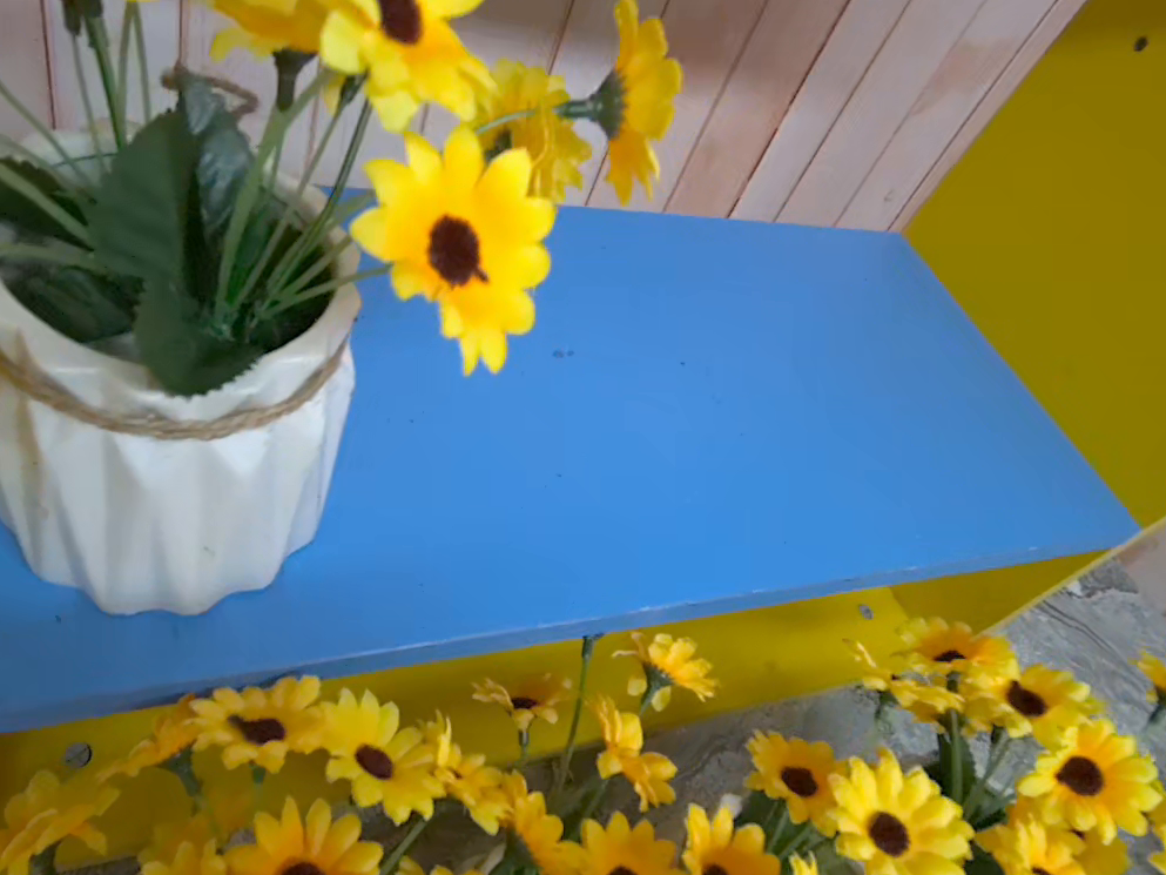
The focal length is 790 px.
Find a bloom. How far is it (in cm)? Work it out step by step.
Pixel: (460, 228)
Opposite edges: (406, 154), (534, 319)
Apparent size = √((534 − 406)² + (319 − 154)²) = 209 px
Real size ≈ 3.6 cm
Depth = focal length × real size ÷ apparent size = 790 × 3.6 ÷ 209 = 13.6 cm
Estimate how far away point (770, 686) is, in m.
0.41
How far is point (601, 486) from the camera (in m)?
0.28
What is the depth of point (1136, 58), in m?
0.35
